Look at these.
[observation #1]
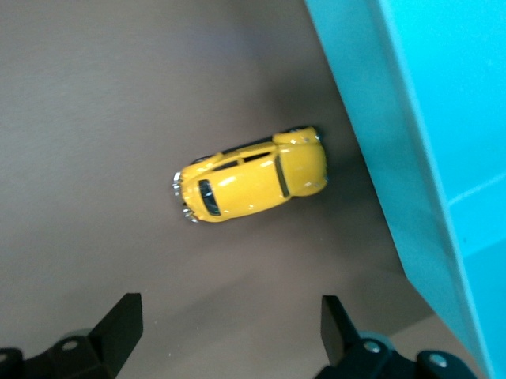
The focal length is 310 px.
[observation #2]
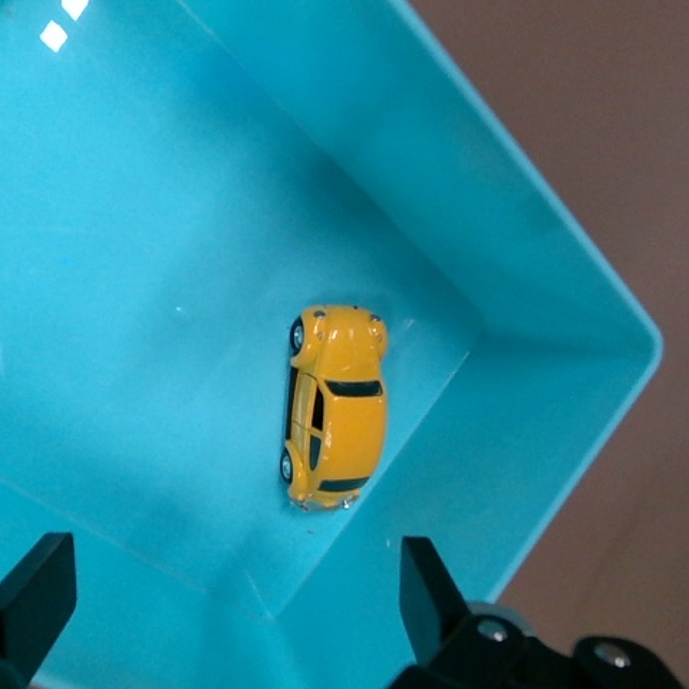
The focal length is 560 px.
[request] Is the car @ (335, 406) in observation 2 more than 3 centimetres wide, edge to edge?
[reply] Yep
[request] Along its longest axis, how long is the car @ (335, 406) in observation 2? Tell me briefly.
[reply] About 10.7 centimetres.
